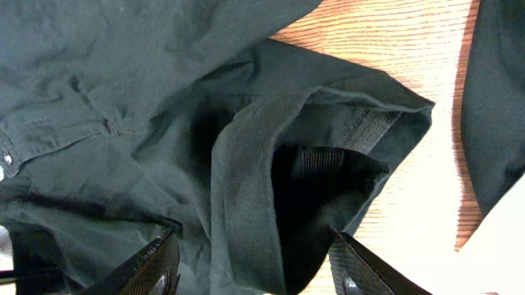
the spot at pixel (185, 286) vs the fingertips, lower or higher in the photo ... lower
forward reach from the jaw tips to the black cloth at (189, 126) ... 15.5 centimeters
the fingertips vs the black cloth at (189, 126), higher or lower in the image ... lower
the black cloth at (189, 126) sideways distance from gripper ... left: 6.5 centimeters
